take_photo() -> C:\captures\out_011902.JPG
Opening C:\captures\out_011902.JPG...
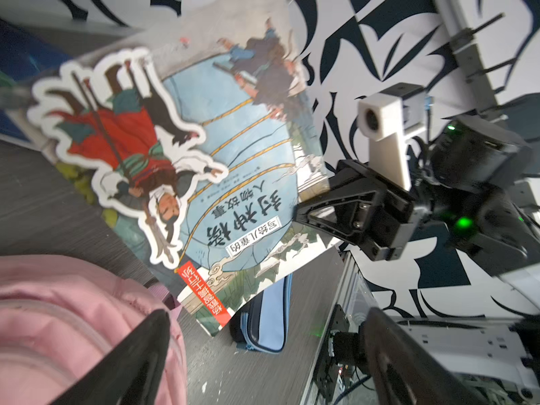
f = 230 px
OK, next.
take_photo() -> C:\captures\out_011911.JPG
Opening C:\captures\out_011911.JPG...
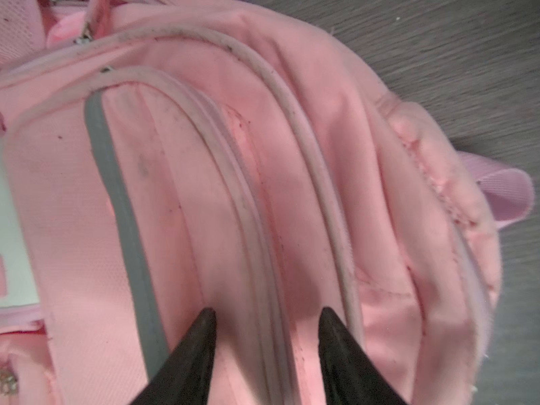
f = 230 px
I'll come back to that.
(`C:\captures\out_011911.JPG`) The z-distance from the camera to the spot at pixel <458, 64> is 5.5 inches.
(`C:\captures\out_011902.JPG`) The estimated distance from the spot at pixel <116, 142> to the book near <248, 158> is 3.4 inches.
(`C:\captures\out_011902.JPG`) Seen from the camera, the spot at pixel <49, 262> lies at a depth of 8.6 inches.
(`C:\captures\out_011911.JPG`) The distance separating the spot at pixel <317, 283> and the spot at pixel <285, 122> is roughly 2.5 inches.
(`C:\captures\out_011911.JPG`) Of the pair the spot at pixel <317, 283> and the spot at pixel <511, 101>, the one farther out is the spot at pixel <511, 101>.
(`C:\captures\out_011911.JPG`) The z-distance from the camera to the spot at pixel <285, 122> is 3.6 inches.
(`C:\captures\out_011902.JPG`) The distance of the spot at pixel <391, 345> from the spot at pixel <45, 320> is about 9.7 inches.
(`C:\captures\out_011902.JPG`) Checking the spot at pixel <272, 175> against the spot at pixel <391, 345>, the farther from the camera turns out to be the spot at pixel <272, 175>.
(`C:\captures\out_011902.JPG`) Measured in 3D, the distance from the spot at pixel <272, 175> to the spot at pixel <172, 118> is 3.3 inches.
